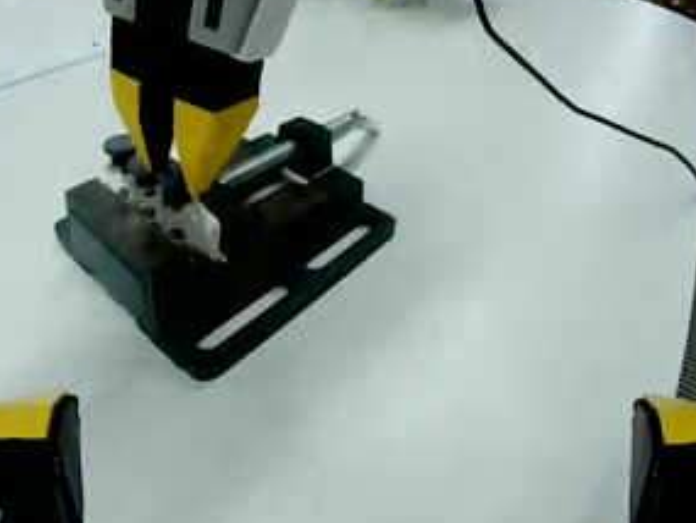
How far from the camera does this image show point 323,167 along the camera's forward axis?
0.989 feet

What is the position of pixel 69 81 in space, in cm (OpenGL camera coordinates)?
(-26.5, 16.2, -41.6)

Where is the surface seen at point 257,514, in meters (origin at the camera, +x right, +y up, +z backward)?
(-0.032, -0.093, -0.171)

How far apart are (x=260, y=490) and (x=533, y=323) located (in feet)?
0.530

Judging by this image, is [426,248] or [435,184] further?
[435,184]

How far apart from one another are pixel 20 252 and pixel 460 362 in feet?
0.784

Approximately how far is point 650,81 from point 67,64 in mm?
782

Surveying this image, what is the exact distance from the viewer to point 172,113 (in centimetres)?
18.8

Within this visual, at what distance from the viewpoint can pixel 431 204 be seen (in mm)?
332

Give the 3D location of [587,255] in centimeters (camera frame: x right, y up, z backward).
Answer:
(15.4, 0.0, -31.0)

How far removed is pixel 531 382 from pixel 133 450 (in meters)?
0.176

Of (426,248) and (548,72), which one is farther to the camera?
(548,72)

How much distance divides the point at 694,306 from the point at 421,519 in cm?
27.5

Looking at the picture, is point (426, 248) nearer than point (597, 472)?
No

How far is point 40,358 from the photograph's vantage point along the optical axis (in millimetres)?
202

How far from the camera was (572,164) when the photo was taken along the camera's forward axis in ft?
1.318

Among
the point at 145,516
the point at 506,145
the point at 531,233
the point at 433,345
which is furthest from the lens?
the point at 506,145

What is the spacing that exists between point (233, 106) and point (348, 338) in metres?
0.122

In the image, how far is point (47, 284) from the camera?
23.5cm

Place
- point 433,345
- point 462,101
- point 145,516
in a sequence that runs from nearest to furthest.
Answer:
point 145,516, point 433,345, point 462,101

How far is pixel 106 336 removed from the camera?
0.220 metres

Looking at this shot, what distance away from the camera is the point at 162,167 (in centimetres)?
20.3

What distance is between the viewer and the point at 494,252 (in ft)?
0.986
